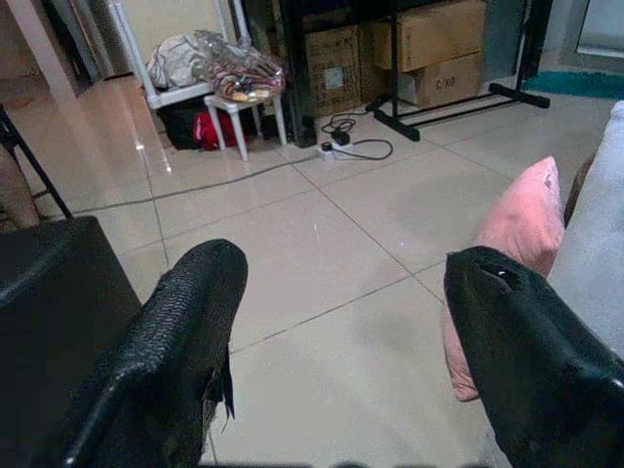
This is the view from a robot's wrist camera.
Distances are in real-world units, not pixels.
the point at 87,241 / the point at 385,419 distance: 68.7 centimetres
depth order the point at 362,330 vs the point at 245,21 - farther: The point at 245,21
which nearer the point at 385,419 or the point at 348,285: The point at 385,419
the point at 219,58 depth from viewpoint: 150.9 centimetres
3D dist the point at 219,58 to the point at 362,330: 116.9 centimetres
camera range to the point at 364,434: 71.5 centimetres
